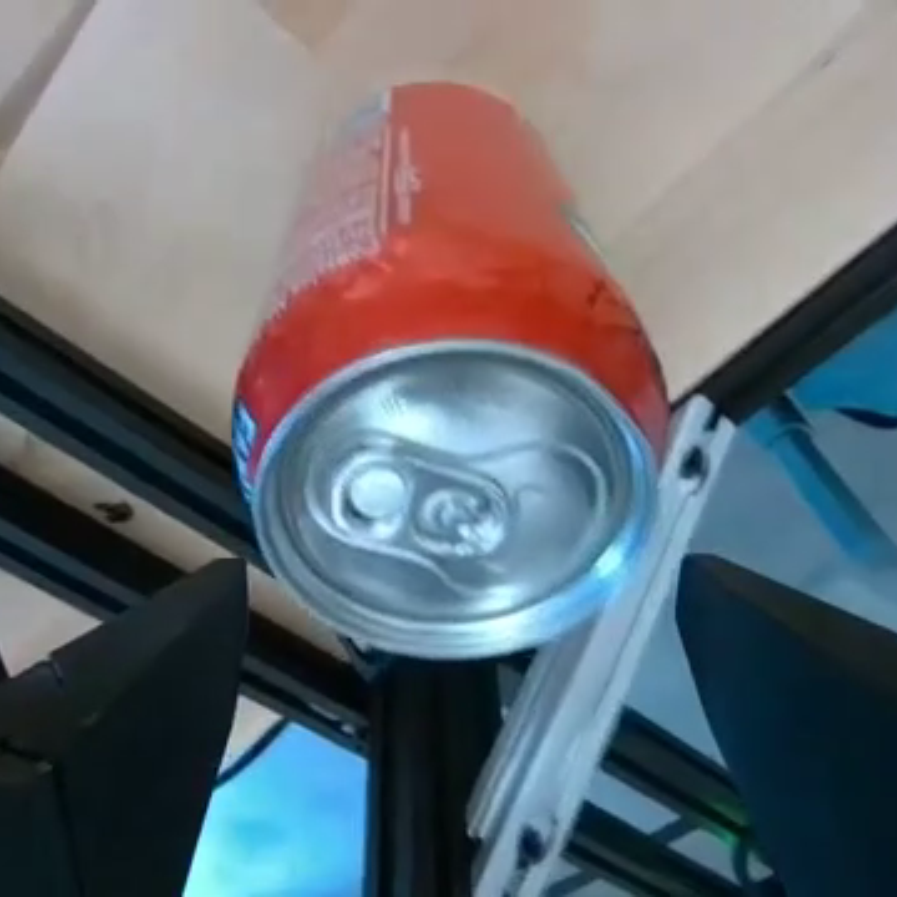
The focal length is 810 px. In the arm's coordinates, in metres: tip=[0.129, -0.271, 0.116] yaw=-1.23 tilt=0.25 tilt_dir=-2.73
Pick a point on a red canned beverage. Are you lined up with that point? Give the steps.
Red canned beverage: pixel (442, 427)
Going straight down, the gripper lands at: (466, 557)
Error right in the picture ≈ -0.004 m
Error up in the picture ≈ 0.022 m
Picture right, in the arm's axes = (cos(yaw), sin(yaw)) = (cos(-1.23), sin(-1.23)) = (0.334, -0.942)
Picture up, in the arm's axes = (-sin(yaw), cos(yaw)) = (0.942, 0.334)
Move = error right × picture right + error up × picture up = -0.004 × (0.334, -0.942) + 0.022 × (0.942, 0.334) = (0.019, 0.011) m
Goal = tip + move = (0.129, -0.271) + (0.019, 0.011) = (0.148, -0.260) m
Length of the move = √(0.019² + 0.011²) = 0.022 m
Lined up (within 0.02 m)? 0.022 ≥ 0.02, so no
